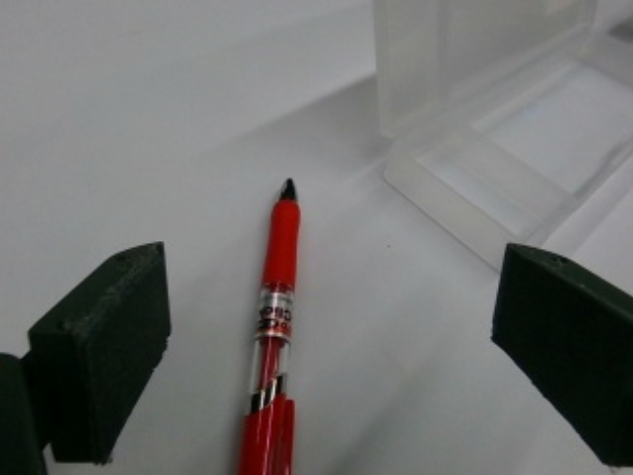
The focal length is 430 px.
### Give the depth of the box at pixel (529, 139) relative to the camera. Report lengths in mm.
about 241 millimeters

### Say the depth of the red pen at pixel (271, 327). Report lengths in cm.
about 13.8 centimeters

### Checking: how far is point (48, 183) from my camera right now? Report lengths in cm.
about 17.3 centimeters

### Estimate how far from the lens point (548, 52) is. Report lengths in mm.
about 279 millimeters

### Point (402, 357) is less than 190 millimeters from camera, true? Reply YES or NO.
YES

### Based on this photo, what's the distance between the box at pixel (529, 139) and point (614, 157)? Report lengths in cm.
about 4.7 centimeters

